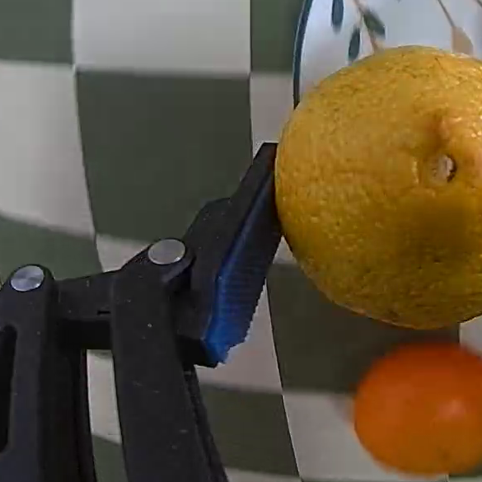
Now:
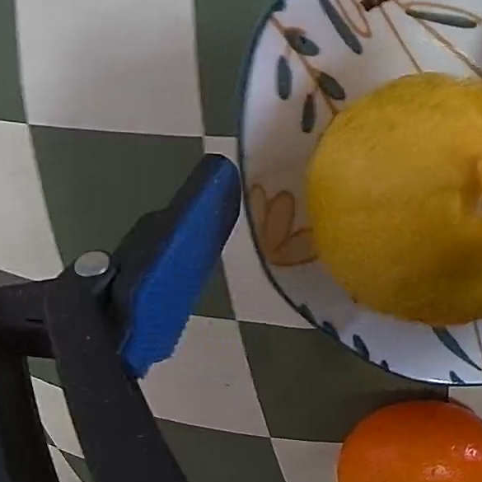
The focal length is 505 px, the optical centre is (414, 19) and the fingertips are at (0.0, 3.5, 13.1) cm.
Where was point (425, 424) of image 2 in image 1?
[438, 361]
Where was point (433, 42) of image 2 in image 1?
out of view
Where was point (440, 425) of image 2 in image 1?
[453, 362]
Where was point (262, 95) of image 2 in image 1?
[319, 25]
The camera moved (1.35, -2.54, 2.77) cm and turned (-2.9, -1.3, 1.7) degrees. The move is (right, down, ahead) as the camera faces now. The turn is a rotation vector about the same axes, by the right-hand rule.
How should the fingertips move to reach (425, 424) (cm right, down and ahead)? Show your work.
Match in image 1: (438, 361)
Lens distortion: too large to triangulate
Estimated depth ~ 13.7 cm
Right of the camera ~ 0.4 cm
Down from the camera ~ 14.4 cm
Offset = (right, down, depth) - fingertips = (0.4, 14.4, 13.7) - (0.0, 3.5, 13.1) = (0.4, 10.9, 0.6) cm
Between the fingers? no
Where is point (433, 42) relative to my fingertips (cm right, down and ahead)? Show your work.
Match in image 1: out of view, so can't triangulate
Estimated depth ~ 14.3 cm
Right of the camera = (x - centre x) * depth / focal length = (433 - 414) * 14.3 / 505 = 0.5 cm
Down from the camera = (y - centre y) * depth / focal length = (42 - 19) * 14.3 / 505 = 0.7 cm
Offset = (right, down, depth) - fingertips = (0.5, 0.7, 14.3) - (0.0, 3.5, 13.1) = (0.5, -2.8, 1.2) cm
Between the fingers? no
